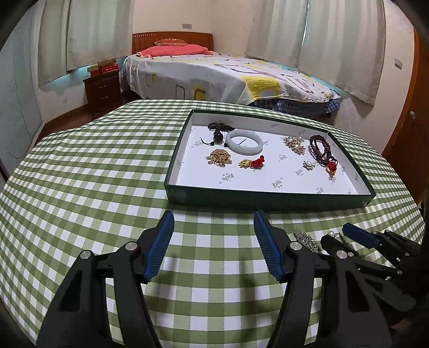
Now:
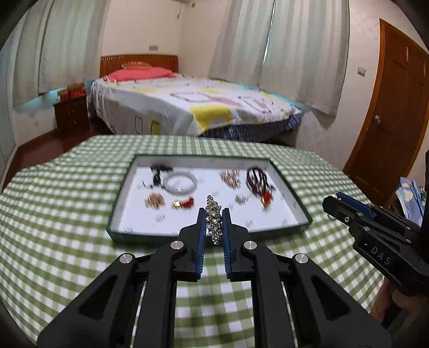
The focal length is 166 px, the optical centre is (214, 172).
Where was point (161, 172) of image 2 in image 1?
[221, 131]
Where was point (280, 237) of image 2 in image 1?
[347, 209]
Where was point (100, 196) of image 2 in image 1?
[149, 152]
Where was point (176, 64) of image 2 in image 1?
[211, 42]
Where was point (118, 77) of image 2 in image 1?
[152, 52]
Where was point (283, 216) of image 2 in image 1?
[347, 188]
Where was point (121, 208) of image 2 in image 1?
[179, 163]
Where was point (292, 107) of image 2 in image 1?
[331, 91]
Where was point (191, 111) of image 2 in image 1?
[243, 78]
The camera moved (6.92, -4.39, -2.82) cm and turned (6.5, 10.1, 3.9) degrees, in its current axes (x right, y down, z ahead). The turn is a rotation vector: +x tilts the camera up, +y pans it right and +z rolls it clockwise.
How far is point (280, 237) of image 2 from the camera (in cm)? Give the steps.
In image 1: (347, 209)
Lens distortion: too large to triangulate
Depth by eye ~ 25.5 cm
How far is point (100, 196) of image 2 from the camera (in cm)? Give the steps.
In image 1: (149, 152)
Lens distortion: too large to triangulate
Depth by eye ~ 26.5 cm
